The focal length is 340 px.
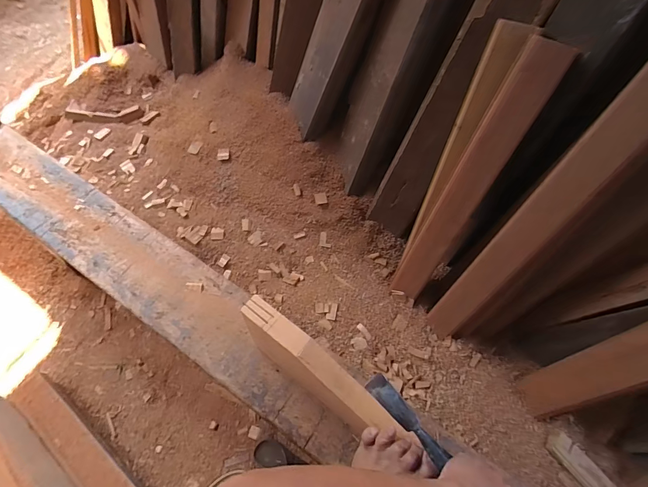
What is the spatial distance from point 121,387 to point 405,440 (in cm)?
120.0

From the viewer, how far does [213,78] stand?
1222mm

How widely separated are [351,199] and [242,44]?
69.2 centimetres

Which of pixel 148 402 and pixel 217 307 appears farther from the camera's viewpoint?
pixel 148 402

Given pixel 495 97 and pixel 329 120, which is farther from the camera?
pixel 329 120

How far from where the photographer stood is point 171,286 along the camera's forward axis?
776 millimetres

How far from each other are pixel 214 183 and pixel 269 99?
0.325 meters

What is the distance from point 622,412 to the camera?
2.694 ft

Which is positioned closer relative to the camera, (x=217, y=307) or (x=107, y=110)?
(x=217, y=307)

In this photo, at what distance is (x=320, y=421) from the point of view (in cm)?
65.1

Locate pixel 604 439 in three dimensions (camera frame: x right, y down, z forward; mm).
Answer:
(739, 518, 906)

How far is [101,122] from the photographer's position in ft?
4.185

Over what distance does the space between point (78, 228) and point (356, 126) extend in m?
0.766

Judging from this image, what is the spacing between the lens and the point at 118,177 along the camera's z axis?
1139 millimetres

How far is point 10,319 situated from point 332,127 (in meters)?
1.491

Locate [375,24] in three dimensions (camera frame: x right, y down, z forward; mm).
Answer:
(119, -507, 795)

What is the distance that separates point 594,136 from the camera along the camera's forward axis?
23.52 inches

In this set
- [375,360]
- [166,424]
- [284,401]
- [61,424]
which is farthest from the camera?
[166,424]

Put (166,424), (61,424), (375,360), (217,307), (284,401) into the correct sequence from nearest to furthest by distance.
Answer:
(284,401) → (217,307) → (375,360) → (61,424) → (166,424)

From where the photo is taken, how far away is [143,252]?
32.41 inches

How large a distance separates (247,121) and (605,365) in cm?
115.0

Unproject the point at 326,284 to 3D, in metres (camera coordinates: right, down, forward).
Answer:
(0.007, 0.122, 1.023)

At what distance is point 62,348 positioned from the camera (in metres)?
1.349
